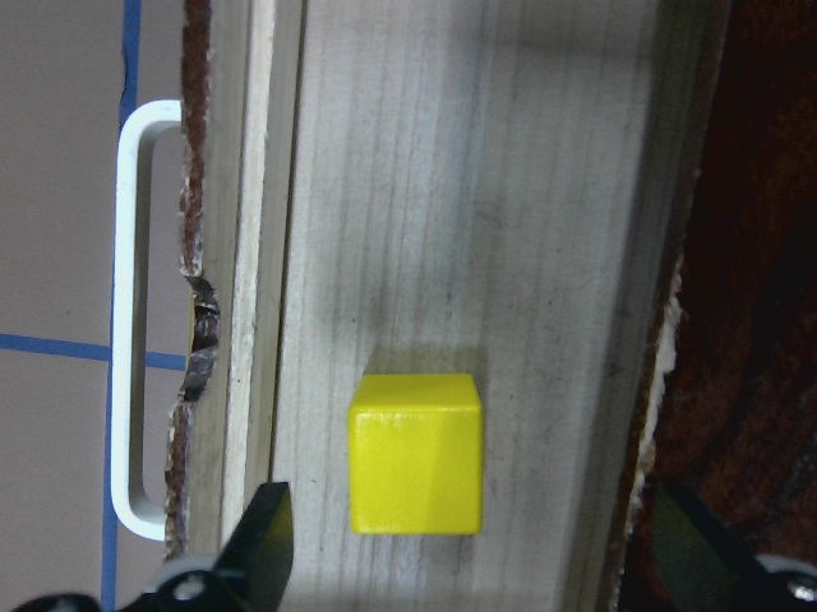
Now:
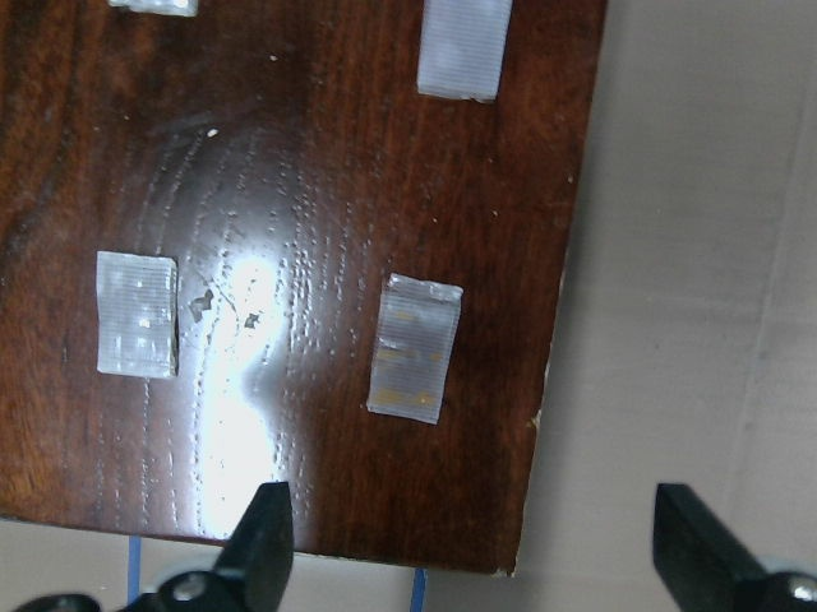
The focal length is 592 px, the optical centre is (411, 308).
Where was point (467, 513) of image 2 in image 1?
out of view
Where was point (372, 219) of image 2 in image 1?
out of view
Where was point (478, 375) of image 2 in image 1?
out of view
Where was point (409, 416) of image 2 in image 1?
out of view
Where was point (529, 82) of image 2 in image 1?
out of view
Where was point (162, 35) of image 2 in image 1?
out of view
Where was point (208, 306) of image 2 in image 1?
out of view
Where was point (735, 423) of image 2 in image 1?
out of view
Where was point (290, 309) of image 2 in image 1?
out of view
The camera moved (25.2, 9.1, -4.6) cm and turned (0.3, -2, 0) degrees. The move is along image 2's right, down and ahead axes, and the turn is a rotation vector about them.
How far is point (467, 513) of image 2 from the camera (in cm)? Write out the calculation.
In image 1: out of view, so can't triangulate
Depth by eye ≈ 26.5 cm
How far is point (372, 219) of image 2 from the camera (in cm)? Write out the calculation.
In image 1: out of view, so can't triangulate
Depth by eye ≈ 24.3 cm
